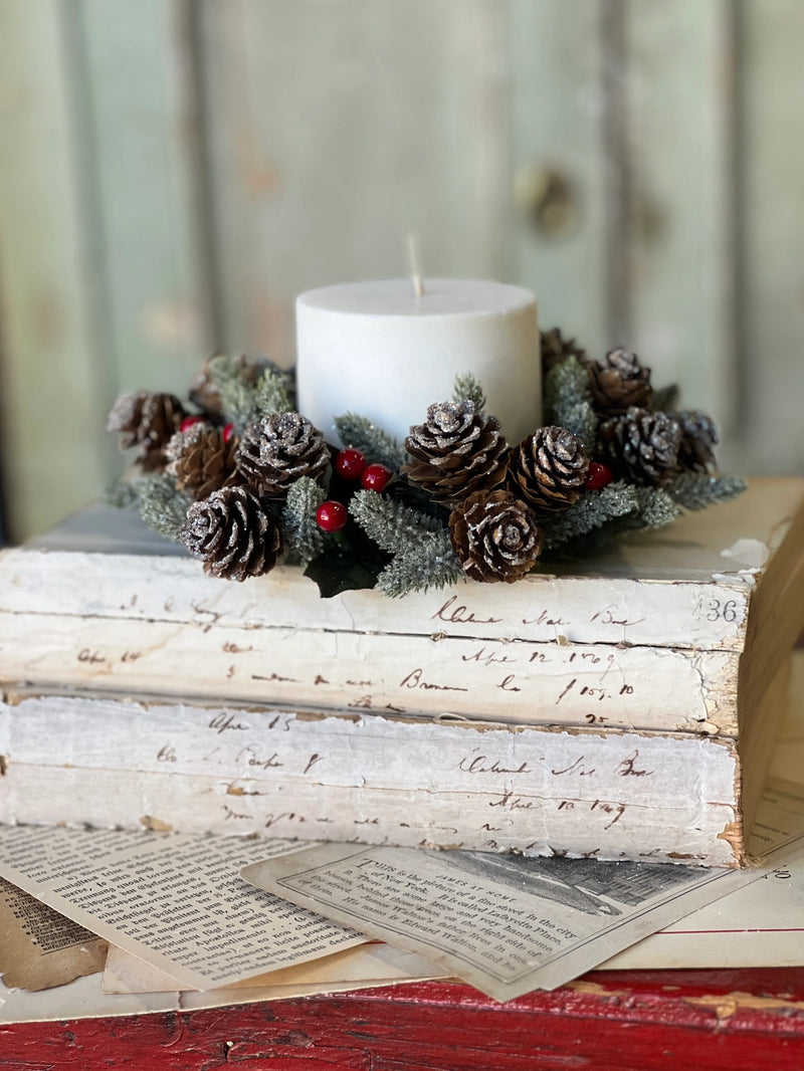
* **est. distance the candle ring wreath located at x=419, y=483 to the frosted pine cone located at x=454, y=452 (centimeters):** 1.7
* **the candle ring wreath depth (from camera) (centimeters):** 56.7
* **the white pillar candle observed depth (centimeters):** 59.3
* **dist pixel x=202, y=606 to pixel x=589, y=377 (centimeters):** 15.9
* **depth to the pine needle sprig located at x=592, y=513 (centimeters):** 57.4
